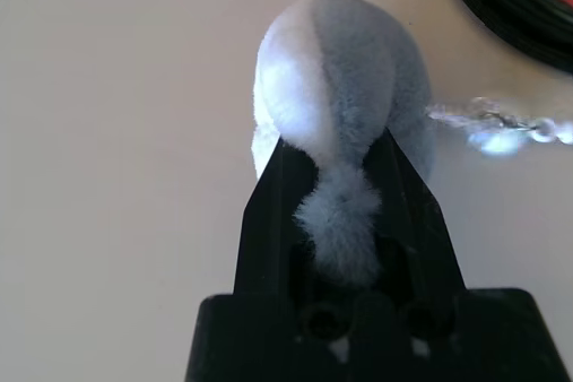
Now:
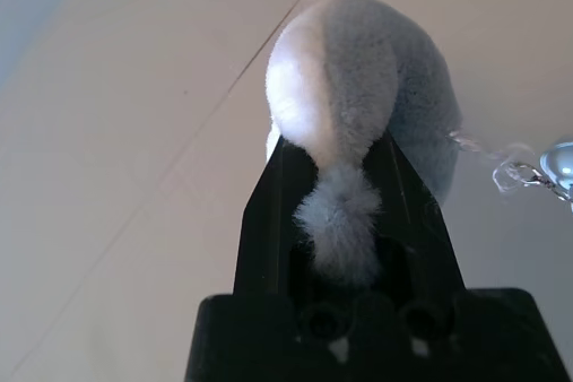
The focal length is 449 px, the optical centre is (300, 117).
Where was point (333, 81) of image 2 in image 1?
moved
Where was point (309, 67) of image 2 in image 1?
moved
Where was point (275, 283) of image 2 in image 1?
on the gripper
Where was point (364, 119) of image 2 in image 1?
moved
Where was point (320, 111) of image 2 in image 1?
moved
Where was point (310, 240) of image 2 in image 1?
on the gripper
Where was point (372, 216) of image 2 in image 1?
on the gripper
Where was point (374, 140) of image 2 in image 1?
on the gripper
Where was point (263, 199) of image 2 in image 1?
on the gripper
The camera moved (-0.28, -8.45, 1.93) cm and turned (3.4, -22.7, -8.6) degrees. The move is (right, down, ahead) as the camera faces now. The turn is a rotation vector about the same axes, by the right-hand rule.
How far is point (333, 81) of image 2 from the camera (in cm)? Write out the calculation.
In image 1: it moved, so can't triangulate
Depth ≈ 10.6 cm
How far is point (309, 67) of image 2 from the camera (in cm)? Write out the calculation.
In image 1: it moved, so can't triangulate
Depth ≈ 10.8 cm
